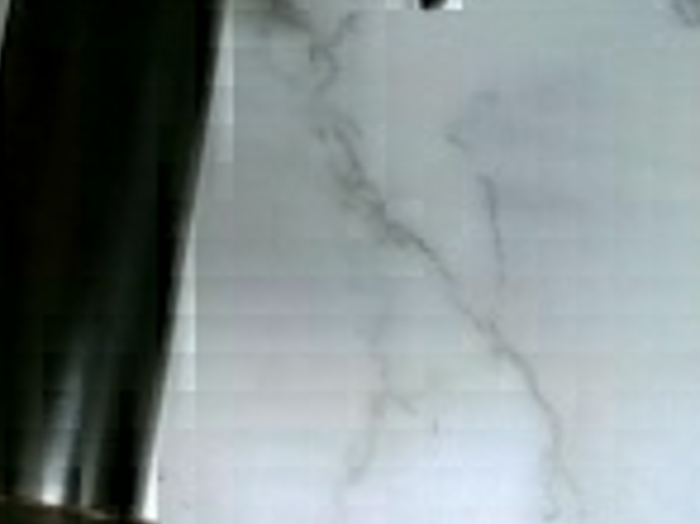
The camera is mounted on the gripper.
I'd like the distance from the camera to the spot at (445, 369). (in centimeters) 21.2
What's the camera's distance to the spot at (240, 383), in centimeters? 20.6
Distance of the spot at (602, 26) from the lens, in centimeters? 22.4
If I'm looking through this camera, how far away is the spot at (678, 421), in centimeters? 21.8
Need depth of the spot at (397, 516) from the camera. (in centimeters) 20.8
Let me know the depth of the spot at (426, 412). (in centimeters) 21.1
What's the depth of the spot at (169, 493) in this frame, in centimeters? 20.2
